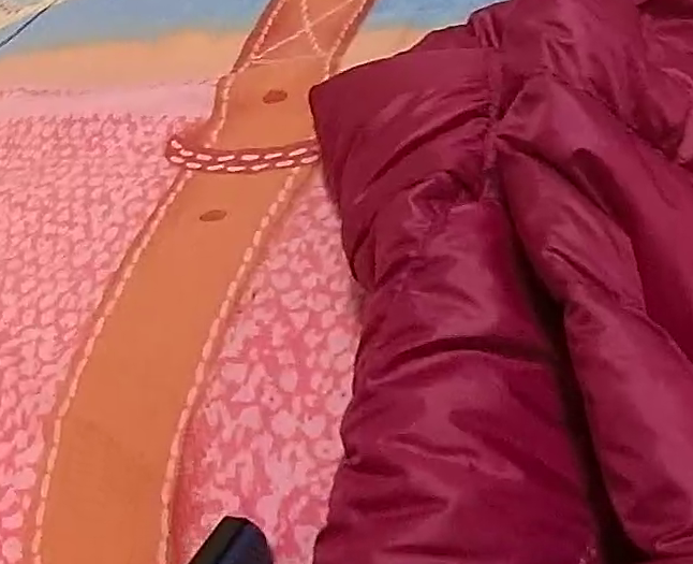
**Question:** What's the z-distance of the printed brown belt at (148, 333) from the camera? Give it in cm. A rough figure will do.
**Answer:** 16 centimeters.

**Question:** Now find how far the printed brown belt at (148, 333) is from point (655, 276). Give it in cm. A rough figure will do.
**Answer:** 12 centimeters.

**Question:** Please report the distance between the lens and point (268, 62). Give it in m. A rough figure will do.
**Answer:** 0.24 meters.

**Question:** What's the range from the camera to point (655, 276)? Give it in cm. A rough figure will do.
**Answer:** 11 centimeters.

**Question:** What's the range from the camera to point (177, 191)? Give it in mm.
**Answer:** 195 millimeters.

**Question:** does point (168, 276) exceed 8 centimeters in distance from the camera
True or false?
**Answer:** True.

